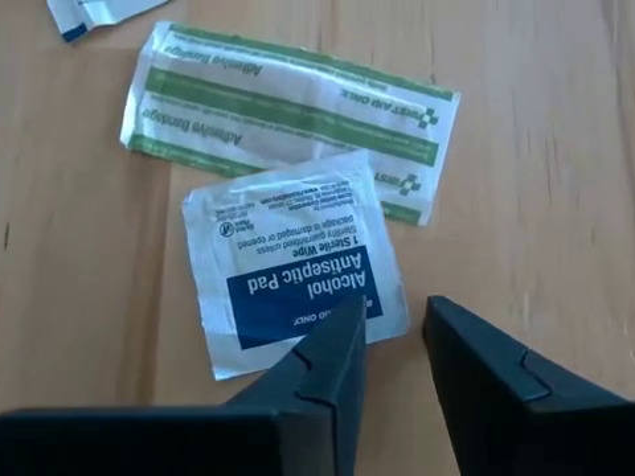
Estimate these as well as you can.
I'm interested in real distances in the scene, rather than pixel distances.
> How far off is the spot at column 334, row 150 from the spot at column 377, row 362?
~4 cm
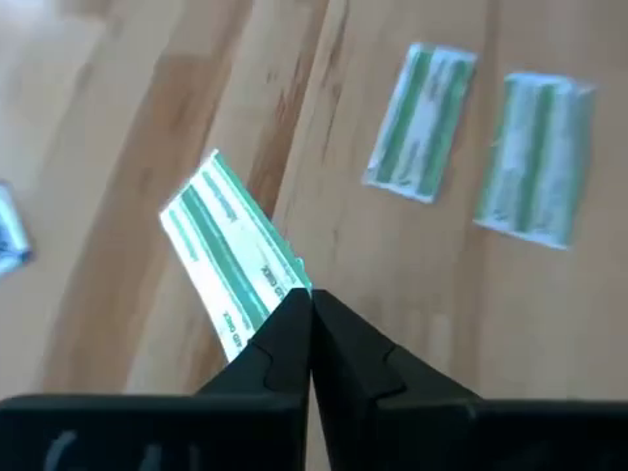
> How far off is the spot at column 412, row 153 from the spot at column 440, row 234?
~4 cm
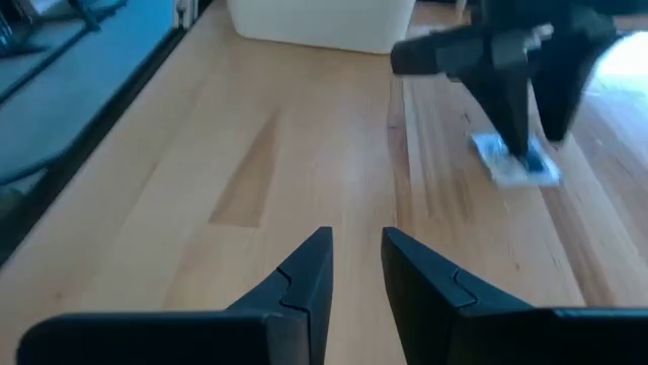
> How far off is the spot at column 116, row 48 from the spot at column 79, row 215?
~225 cm
